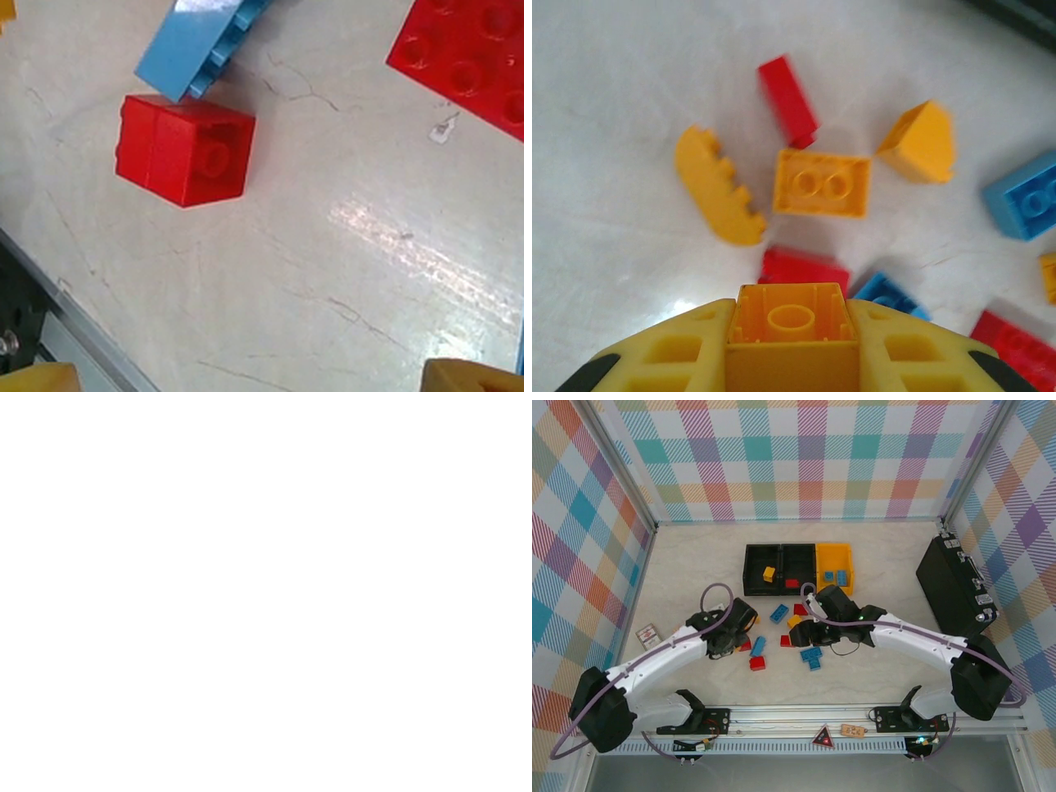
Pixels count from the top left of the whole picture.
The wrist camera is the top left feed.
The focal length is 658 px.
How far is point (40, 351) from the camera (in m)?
0.358
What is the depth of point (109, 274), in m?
0.310
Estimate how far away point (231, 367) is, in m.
0.263
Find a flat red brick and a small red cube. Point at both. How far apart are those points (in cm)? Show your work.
Flat red brick: pixel (504, 54), depth ~ 16.4 cm
Small red cube: pixel (186, 149), depth ~ 22.4 cm
Difference in the image plane ~ 8.8 cm
Depth difference = 22.4 - 16.4 = 6.0 cm
Distance = sqrt(difference in the image plane**2 + depth difference**2) = sqrt(8.8**2 + 6.0**2) = 10.7 cm
